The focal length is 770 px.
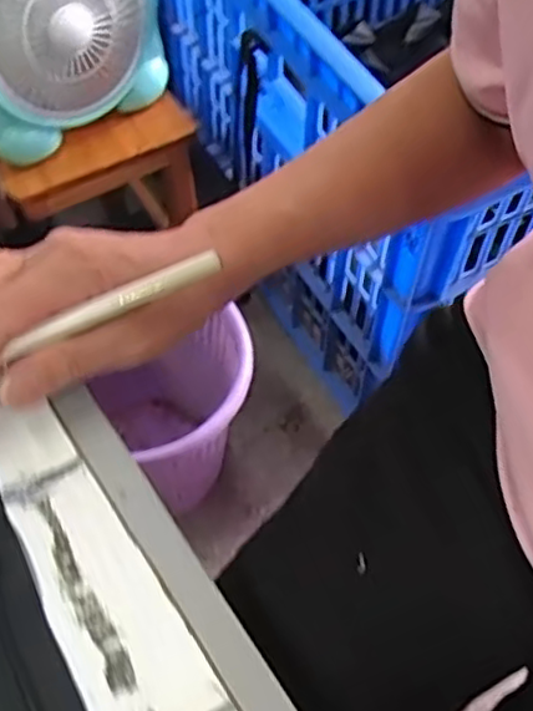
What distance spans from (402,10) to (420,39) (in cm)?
10.9

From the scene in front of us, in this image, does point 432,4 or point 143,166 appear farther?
point 432,4

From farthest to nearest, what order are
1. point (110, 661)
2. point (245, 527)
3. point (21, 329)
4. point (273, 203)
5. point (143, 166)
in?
point (245, 527)
point (143, 166)
point (273, 203)
point (21, 329)
point (110, 661)

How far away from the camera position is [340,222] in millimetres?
410

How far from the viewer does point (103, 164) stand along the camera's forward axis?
86.2 cm

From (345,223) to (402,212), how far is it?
0.124ft

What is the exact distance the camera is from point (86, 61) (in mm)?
809

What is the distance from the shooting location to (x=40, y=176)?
836mm

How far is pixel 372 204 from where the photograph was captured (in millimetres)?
416

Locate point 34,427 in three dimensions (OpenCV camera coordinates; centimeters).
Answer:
(-9.8, 3.1, 32.7)

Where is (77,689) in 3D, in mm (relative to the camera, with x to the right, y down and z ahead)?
(-67, 119, 273)

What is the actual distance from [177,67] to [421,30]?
0.398 metres

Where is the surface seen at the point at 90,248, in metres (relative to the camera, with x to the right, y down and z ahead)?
(-0.076, -0.046, 0.335)

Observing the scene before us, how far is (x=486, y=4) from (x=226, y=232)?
0.149 m

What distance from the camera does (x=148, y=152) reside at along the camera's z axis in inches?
34.61

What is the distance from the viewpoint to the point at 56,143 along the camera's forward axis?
2.796ft

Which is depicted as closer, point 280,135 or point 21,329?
point 21,329

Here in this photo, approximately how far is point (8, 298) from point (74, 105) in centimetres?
58.3

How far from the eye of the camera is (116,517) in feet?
1.013

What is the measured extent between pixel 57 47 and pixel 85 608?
64.4 centimetres

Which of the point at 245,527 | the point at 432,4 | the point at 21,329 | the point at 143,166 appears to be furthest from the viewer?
the point at 432,4

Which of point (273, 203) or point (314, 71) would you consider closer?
point (273, 203)

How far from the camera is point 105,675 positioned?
275 millimetres
